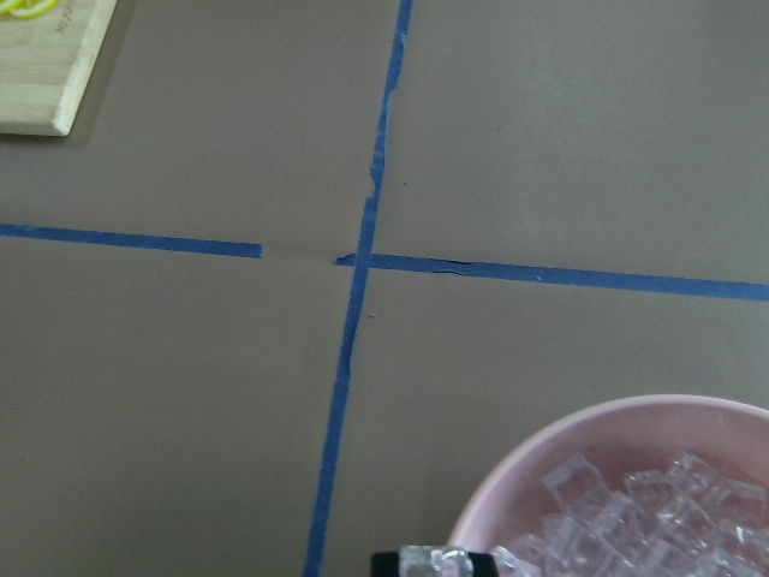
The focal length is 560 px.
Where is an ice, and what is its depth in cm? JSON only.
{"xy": [650, 489], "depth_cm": 27.0}
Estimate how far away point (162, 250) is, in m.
0.398
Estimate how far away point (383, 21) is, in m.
0.426
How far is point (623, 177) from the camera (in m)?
0.356
